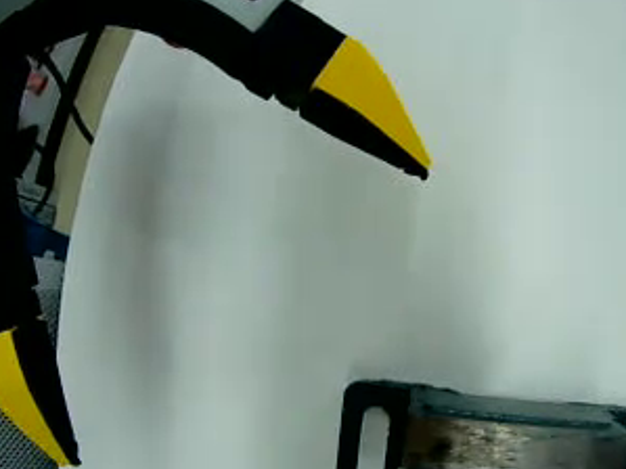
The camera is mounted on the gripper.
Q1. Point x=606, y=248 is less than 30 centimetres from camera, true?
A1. yep

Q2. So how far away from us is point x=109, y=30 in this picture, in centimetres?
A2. 141.4 centimetres

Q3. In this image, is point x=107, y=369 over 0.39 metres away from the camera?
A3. nope

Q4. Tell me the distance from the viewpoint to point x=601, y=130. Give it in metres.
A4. 0.172 metres

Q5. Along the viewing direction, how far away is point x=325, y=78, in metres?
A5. 0.125 metres

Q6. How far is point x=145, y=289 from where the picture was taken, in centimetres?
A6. 22.3 centimetres

